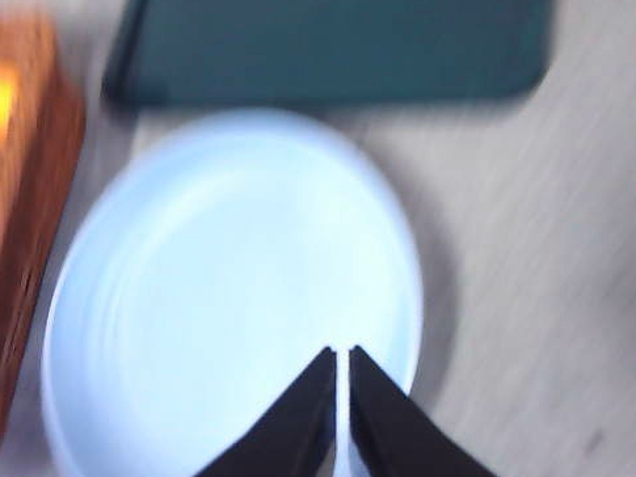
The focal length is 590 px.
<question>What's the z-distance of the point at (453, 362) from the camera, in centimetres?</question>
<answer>roughly 24.0 centimetres</answer>
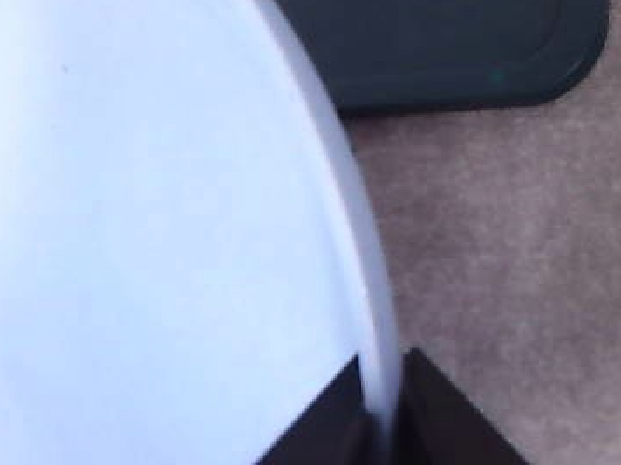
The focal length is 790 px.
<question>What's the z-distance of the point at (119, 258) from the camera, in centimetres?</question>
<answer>roughly 18.4 centimetres</answer>
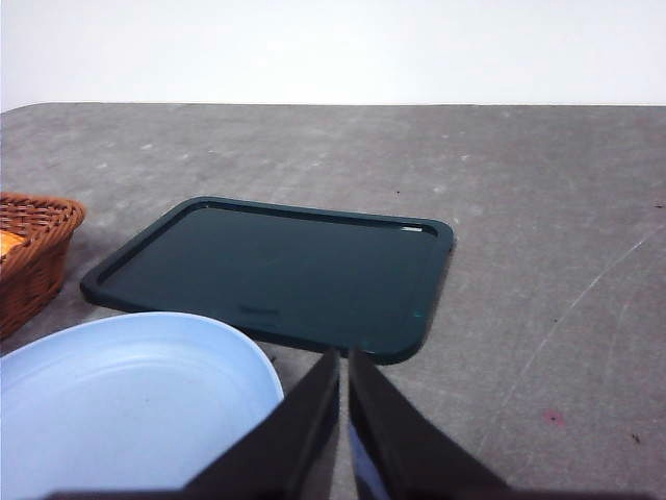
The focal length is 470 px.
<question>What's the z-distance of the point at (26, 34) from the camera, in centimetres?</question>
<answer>roughly 85.7 centimetres</answer>
